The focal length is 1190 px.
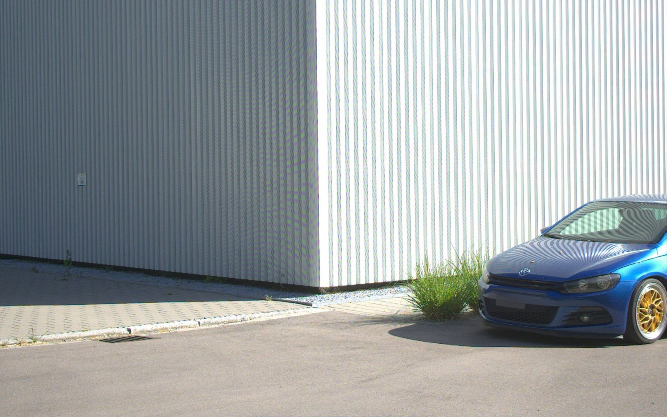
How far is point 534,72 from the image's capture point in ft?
56.0

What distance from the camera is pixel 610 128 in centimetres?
1818

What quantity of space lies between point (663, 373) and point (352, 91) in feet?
20.8

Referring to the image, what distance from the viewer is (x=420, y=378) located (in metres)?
9.48

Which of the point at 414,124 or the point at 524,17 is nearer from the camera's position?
the point at 414,124

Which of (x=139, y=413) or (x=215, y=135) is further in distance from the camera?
(x=215, y=135)

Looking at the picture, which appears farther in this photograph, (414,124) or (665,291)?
(414,124)

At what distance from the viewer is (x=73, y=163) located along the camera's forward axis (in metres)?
20.1

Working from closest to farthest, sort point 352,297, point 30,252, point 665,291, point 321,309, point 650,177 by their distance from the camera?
point 665,291
point 321,309
point 352,297
point 650,177
point 30,252

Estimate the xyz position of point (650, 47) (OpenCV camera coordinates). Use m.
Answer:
(5.04, -2.45, 18.78)

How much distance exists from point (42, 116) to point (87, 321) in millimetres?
8553

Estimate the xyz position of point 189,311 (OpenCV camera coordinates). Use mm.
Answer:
(-1689, 1276, 14227)

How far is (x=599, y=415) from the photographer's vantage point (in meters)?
8.05

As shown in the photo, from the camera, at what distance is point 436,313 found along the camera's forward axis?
42.0ft

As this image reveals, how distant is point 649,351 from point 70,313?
22.2 ft

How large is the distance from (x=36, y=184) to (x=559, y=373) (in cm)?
1357

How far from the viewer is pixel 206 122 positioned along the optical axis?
16.9 m

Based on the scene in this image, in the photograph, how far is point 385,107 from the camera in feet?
50.3

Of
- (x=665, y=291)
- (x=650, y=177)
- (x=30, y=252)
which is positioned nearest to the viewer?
(x=665, y=291)

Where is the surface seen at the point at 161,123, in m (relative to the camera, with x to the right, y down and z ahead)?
(-2.53, -1.19, 17.78)

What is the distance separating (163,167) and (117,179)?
55.7 inches

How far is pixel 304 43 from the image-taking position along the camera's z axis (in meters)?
14.9

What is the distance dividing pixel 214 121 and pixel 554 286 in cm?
697
